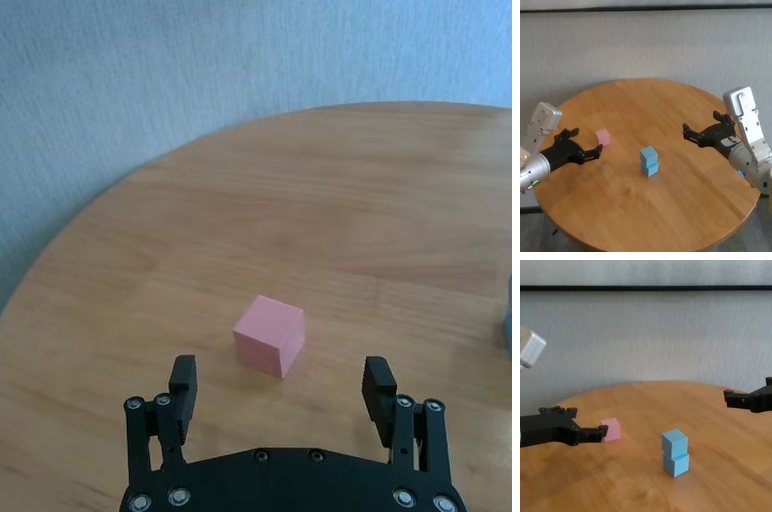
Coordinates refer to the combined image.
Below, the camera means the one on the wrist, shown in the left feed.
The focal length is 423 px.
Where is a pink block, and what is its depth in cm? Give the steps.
Position in the image: (270, 336)
Endpoints: (253, 366), (285, 304)
Span in pixels = sqrt((285 - 253)^2 + (366 - 304)^2) = 70 px
Actual span ≈ 4.1 cm
Distance = focal length * actual span / span in pixels = 423 * 4.1 / 70 = 24.8 cm
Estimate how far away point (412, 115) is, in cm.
47.2
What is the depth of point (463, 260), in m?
0.299
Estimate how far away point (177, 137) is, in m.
0.470
